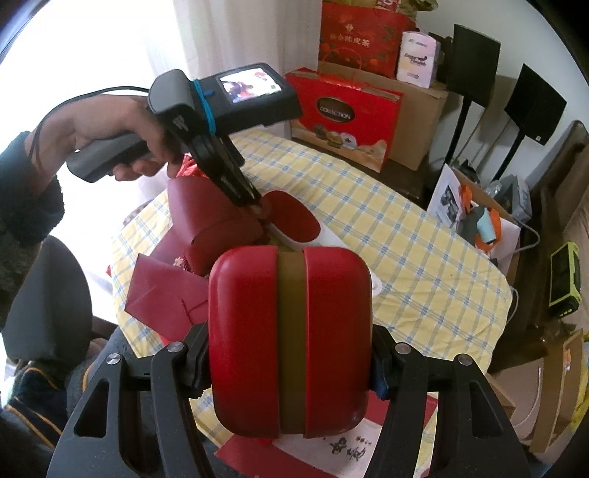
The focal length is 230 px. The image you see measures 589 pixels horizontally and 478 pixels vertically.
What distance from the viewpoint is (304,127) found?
649mm

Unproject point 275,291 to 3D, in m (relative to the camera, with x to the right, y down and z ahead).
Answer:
(-0.004, 0.015, 0.072)

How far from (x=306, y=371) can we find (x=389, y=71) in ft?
2.251

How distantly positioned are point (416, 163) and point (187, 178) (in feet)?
2.127

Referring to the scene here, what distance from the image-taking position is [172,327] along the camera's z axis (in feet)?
0.669

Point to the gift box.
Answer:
(214, 220)

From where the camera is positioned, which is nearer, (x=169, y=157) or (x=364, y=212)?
(x=169, y=157)

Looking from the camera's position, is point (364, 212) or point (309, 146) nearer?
point (364, 212)

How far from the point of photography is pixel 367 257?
0.285m

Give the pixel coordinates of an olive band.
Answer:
[291,342]

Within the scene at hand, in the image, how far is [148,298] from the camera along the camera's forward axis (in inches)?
8.62

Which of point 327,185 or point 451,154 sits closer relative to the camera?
point 327,185

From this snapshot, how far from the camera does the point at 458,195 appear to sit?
524mm

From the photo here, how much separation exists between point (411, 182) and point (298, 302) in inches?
26.35

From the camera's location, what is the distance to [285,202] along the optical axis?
11.92 inches

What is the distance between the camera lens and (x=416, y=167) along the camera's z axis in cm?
60.1

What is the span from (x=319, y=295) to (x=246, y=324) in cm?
2.6

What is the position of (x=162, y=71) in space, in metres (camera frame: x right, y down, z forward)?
(-0.252, -0.344, 0.299)

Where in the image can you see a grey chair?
(48, 294)

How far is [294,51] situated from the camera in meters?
0.474
